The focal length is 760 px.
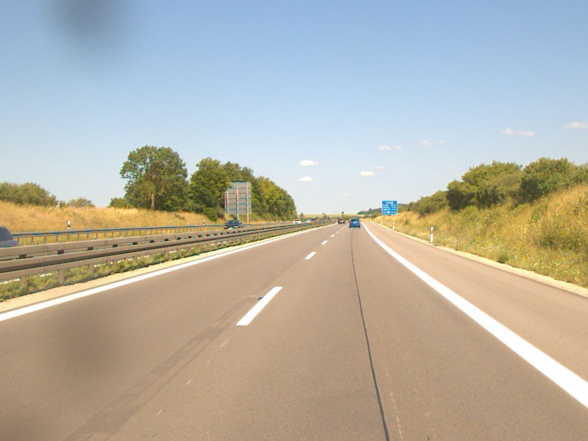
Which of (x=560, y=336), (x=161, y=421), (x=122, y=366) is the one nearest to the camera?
(x=161, y=421)

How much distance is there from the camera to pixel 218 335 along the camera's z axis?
10.0 metres

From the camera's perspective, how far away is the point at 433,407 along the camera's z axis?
20.2ft

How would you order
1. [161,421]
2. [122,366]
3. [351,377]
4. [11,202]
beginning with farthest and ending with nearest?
[11,202], [122,366], [351,377], [161,421]

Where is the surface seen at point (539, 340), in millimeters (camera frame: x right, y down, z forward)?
(3178, 1492, 9601)

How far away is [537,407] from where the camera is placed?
241 inches

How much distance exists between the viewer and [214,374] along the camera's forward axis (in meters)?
7.59

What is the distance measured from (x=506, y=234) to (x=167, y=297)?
2857 centimetres

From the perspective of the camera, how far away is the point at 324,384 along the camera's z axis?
7144 millimetres

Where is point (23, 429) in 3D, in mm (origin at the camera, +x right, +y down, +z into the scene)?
(-1936, 1433, 5644)

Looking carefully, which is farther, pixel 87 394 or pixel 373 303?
pixel 373 303

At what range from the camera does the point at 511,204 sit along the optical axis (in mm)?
51422

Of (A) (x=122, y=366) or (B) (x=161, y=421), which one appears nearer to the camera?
(B) (x=161, y=421)

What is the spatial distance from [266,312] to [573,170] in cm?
4152

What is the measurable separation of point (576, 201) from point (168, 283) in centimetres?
1896

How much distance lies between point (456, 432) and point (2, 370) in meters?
4.68

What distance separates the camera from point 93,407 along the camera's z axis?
20.7 feet

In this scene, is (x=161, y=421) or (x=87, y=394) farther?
(x=87, y=394)

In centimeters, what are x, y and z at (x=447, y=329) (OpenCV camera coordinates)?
(217, 148, 1061)

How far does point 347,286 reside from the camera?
17377 mm

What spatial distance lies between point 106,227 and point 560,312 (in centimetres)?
6471

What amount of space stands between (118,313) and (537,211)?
29829 mm

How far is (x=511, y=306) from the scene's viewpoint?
44.2ft
